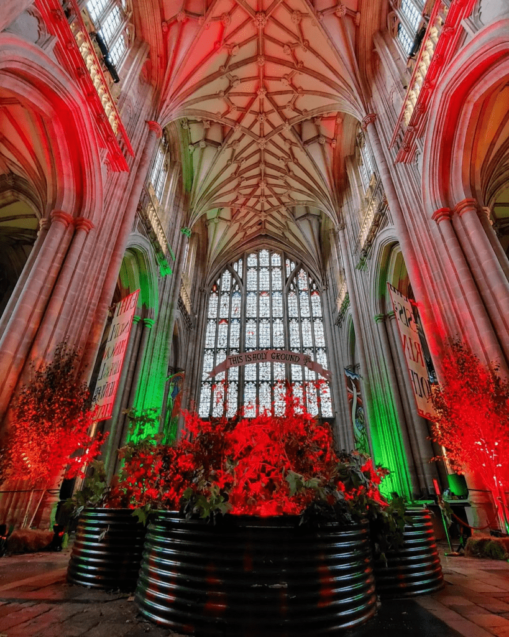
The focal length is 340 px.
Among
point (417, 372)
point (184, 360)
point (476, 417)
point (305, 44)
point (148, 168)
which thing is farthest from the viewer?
point (184, 360)

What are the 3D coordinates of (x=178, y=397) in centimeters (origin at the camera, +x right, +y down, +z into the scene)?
(-164, 172, 726)

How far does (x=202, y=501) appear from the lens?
1.94 metres

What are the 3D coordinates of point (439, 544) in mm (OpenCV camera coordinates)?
(3709, 4525, 6715)

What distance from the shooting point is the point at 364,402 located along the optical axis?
40.4ft

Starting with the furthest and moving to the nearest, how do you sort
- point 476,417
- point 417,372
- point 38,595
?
point 417,372 → point 476,417 → point 38,595

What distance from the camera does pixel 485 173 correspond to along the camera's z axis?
780 cm

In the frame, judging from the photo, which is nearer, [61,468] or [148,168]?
[61,468]

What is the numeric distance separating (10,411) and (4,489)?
4.19 ft

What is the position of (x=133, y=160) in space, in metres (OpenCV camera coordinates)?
(-3.64, -4.76, 10.13)

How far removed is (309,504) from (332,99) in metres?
15.7

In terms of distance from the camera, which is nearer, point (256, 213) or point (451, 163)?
point (451, 163)

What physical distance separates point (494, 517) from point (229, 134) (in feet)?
57.4

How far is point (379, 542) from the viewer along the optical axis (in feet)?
8.21

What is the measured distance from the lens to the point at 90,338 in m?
7.31

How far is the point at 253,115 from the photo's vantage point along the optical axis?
16.0 m

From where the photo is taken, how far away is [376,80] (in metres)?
12.0

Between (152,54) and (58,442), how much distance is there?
43.5 ft

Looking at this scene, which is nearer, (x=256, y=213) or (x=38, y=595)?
(x=38, y=595)

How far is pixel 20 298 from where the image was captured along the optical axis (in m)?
6.36

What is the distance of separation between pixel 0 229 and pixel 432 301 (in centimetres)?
1357

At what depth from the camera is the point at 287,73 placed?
14.3 m

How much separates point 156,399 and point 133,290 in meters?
3.94
